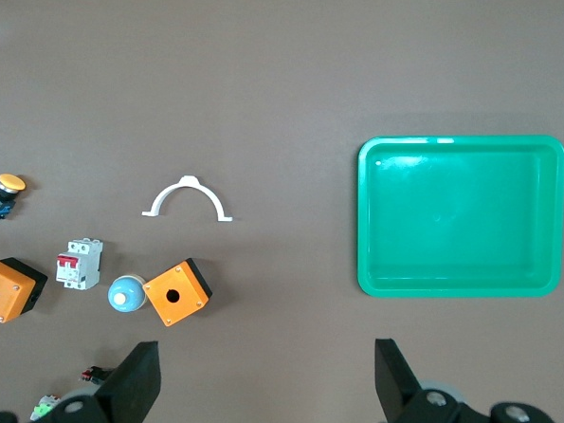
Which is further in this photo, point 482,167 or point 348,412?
point 348,412

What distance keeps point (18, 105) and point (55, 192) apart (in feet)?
0.53

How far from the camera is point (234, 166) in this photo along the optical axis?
62.9 centimetres

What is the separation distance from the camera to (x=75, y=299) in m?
0.66

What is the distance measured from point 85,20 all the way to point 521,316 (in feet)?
2.96

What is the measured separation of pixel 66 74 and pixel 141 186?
0.751 feet

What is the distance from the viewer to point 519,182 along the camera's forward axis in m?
0.60

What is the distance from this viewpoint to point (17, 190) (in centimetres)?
63.1

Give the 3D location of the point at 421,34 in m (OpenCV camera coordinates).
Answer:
(0.230, -0.292, 0.596)

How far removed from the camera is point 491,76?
23.44 inches

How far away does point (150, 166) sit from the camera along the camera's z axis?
2.090ft

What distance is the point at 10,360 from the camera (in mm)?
677

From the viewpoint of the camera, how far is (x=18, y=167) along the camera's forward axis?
0.65 m

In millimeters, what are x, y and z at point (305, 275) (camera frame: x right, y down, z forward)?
(41, 111, 636)

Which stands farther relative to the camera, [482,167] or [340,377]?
[340,377]

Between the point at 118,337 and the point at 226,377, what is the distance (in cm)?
20.6

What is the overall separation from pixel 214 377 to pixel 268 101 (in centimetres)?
49.3

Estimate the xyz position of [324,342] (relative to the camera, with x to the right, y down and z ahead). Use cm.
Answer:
(7.5, 23.2, 64.3)

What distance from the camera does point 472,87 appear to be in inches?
23.56

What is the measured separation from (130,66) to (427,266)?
61.0 cm
